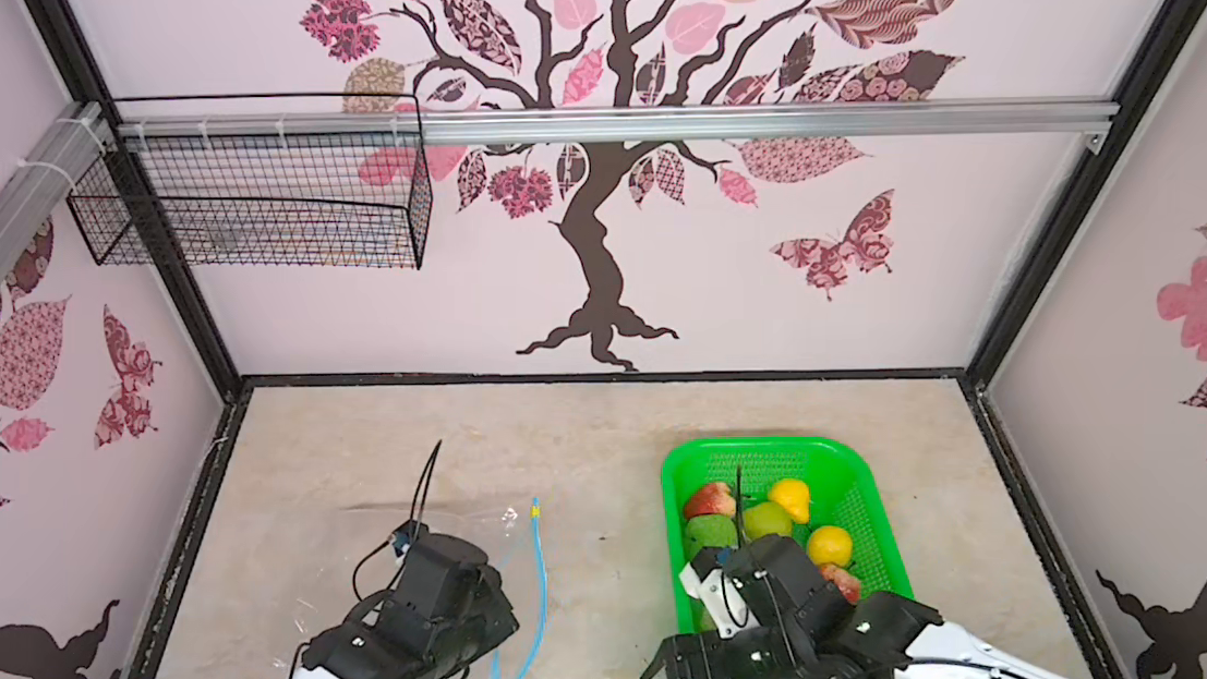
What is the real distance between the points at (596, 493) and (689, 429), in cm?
17.4
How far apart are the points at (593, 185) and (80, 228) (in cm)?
59.9
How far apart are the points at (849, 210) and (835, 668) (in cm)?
71.7
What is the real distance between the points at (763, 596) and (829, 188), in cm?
63.8
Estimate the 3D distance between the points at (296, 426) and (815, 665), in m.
0.873
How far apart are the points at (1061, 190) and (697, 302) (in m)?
0.493
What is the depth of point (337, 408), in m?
1.217
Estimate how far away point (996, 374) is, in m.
1.245
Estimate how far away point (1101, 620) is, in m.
1.016
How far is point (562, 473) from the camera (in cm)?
112.9
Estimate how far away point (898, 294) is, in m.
1.198
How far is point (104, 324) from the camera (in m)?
0.965
